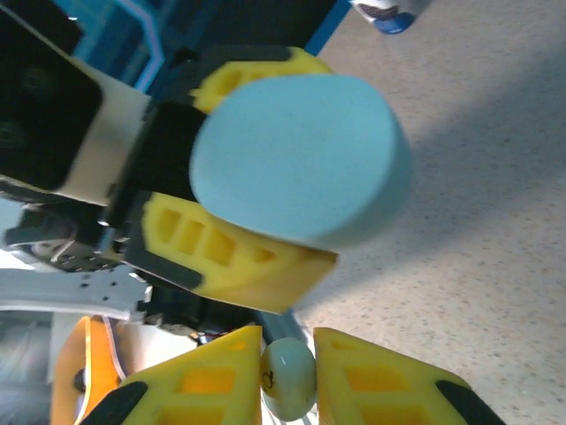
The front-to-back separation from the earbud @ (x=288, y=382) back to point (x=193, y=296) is 36.1 cm.
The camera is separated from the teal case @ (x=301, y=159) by 7.5 cm.
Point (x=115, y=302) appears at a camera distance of 37.9 cm.
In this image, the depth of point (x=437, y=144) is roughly 38.7 cm.
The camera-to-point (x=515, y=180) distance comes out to 31.6 cm.
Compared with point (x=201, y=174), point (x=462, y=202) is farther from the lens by 25.0 cm.
